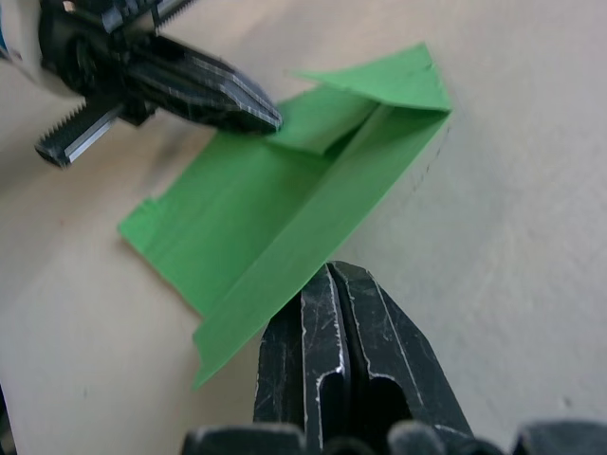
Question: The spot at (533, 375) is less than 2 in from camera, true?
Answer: no

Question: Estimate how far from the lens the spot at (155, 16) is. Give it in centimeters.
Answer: 14.8 cm

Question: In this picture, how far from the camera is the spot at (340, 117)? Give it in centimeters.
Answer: 14.5 cm

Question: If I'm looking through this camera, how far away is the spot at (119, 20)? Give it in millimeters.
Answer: 136 mm

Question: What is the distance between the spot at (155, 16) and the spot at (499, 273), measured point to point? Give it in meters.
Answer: 0.157 m

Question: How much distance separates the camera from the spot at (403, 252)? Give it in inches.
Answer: 4.3 in

